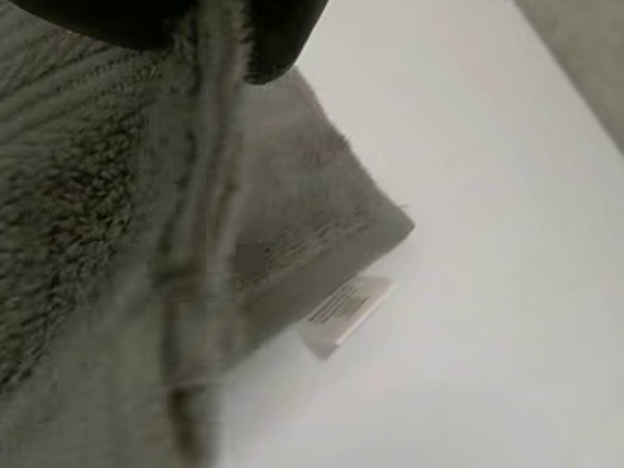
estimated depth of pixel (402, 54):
48 cm
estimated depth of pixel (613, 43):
61 cm
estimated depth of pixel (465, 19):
57 cm
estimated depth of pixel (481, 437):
35 cm
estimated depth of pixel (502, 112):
53 cm
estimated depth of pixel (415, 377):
34 cm
